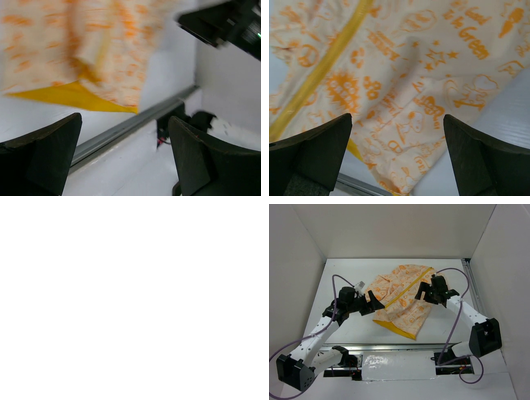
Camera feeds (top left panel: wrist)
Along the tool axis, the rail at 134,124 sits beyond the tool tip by 156 mm.
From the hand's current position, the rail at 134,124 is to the right.
